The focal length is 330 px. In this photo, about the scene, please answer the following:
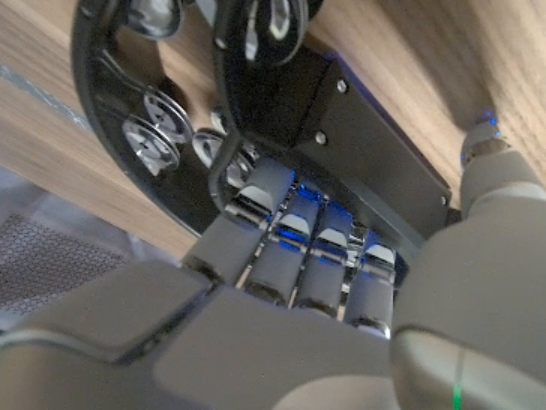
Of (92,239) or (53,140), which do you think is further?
(92,239)

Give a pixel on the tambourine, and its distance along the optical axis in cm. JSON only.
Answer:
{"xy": [182, 71], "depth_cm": 18.1}

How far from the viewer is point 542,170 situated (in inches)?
4.91

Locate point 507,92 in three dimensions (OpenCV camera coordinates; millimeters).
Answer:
(84, -38, 108)

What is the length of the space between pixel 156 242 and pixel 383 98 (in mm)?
428

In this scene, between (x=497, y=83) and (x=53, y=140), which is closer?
(x=497, y=83)

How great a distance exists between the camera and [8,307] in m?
0.429

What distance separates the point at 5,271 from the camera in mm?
450

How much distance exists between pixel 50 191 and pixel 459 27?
51.1 centimetres

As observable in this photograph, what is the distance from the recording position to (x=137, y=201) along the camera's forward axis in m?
0.389

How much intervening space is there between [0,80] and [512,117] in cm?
31.8

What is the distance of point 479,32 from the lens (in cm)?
9.9

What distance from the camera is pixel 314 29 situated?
0.126 meters

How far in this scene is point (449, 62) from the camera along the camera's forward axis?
0.111m

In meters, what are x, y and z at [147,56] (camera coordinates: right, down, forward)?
(-0.053, -0.060, 0.169)

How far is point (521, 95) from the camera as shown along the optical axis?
4.17 inches

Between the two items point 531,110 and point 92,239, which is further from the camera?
point 92,239

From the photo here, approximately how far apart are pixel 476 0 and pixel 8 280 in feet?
1.691
